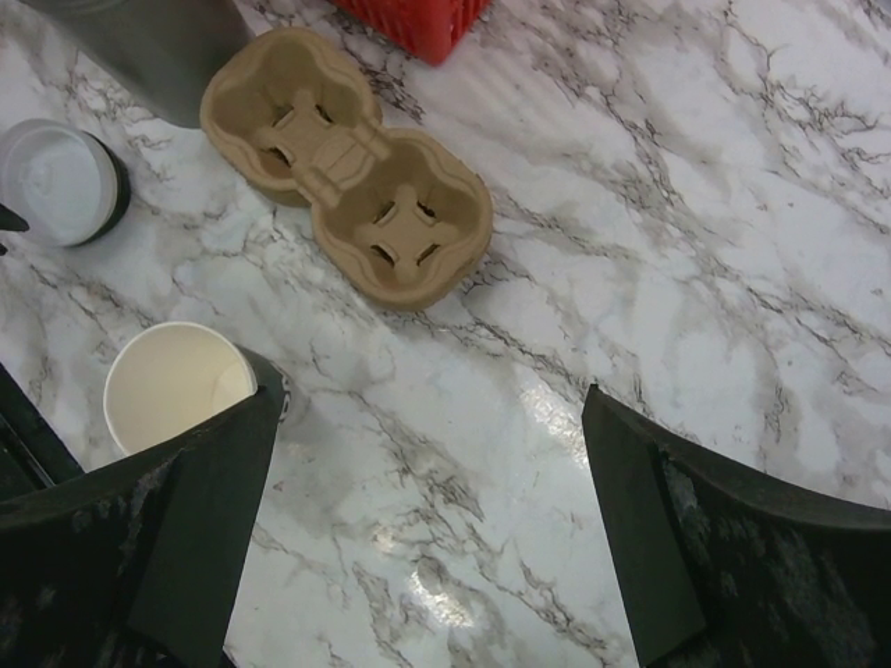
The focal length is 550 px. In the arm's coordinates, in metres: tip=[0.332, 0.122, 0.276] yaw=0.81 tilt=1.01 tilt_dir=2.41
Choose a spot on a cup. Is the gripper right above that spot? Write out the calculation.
Cup: at (181, 372)
Where the gripper would land: (455, 411)
Offset right in the picture ≈ -0.186 m
Offset up in the picture ≈ 0.029 m
Picture right, in the arm's axes = (cos(yaw), sin(yaw)) = (cos(0.81), sin(0.81)) = (0.689, 0.724)
Picture up, in the arm's axes = (-sin(yaw), cos(yaw)) = (-0.724, 0.689)
Move = offset right × picture right + offset up × picture up = -0.186 × (0.689, 0.724) + 0.029 × (-0.724, 0.689) = (-0.149, -0.115) m
Goal = tip + move = (0.332, 0.122) + (-0.149, -0.115) = (0.183, 0.007) m
Length of the move = √((-0.149)² + (-0.115)²) = 0.188 m
Lined up (within 0.02 m)? 0.188 ≥ 0.02, so no
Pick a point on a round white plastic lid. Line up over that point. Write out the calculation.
Round white plastic lid: at (57, 173)
Where the gripper would land: (455, 411)
Offset right in the picture ≈ -0.302 m
Offset up in the picture ≈ 0.184 m
Picture right, in the arm's axes = (cos(yaw), sin(yaw)) = (cos(0.81), sin(0.81)) = (0.689, 0.724)
Picture up, in the arm's axes = (-sin(yaw), cos(yaw)) = (-0.724, 0.689)
Move = offset right × picture right + offset up × picture up = -0.302 × (0.689, 0.724) + 0.184 × (-0.724, 0.689) = (-0.341, -0.092) m
Goal = tip + move = (0.332, 0.122) + (-0.341, -0.092) = (-0.009, 0.030) m
Length of the move = √((-0.341)² + (-0.092)²) = 0.353 m
Already lined up (within 0.02 m)? 0.353 ≥ 0.02, so no
